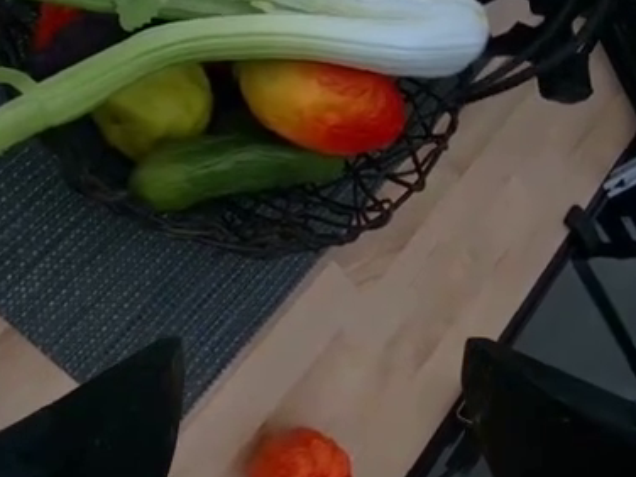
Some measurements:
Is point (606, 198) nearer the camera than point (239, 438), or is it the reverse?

Point (239, 438).

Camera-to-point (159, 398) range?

3.4 inches.

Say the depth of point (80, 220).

13.7 inches.

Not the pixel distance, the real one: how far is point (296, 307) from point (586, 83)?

11.3 inches.

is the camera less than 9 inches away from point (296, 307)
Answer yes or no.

No.

